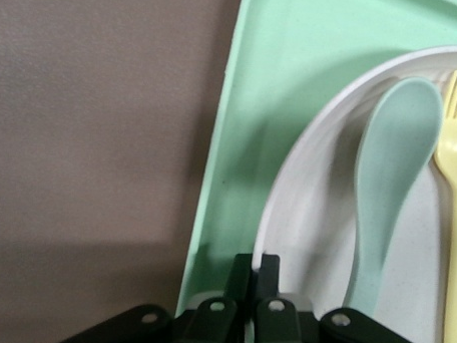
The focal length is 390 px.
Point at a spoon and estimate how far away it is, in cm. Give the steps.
Position in the image: (399, 140)
Endpoints: (351, 267), (422, 78)
Apparent size = sqrt((422 - 351)**2 + (267 - 78)**2) = 202 px
Real size ~ 8.2 cm
Depth = focal length * real size / apparent size = 390 * 8.2 / 202 = 15.8 cm
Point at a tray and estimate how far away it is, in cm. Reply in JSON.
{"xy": [325, 15], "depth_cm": 17.5}
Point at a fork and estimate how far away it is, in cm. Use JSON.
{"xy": [454, 155], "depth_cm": 17.5}
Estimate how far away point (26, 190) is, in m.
0.145
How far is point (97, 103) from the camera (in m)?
0.151
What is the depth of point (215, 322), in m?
0.109
